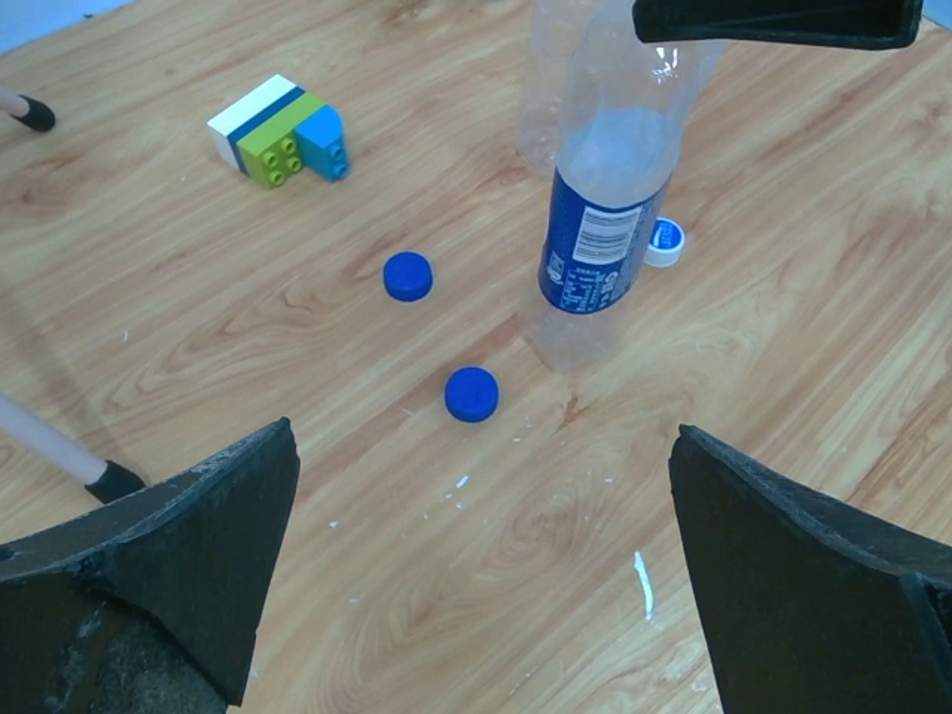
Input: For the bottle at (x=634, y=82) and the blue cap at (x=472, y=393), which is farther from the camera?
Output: The blue cap is the more distant one.
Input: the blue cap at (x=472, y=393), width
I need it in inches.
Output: It's about 1.2in across.
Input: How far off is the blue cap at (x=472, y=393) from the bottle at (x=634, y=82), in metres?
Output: Roughly 0.186m in a straight line.
